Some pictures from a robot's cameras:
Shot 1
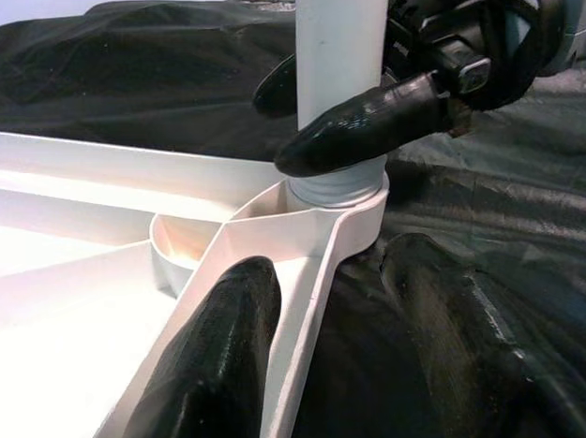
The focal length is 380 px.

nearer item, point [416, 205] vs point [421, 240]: Point [421, 240]
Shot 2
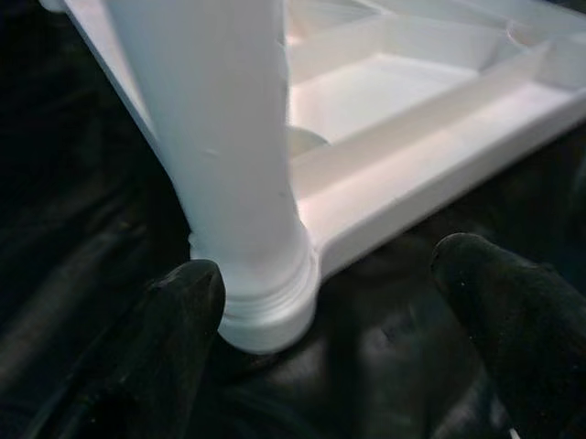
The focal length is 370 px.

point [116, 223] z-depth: 7.3 inches
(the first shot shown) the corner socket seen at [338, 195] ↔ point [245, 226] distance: 1.8 inches
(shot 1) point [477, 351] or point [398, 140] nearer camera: Point [477, 351]
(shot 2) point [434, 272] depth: 4.0 inches
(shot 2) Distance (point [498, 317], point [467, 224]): 4.7 inches
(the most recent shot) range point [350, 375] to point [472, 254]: 3.2 inches
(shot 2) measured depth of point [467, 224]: 7.3 inches
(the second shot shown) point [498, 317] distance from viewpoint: 2.9 inches
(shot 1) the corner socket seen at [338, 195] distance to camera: 7.1 inches
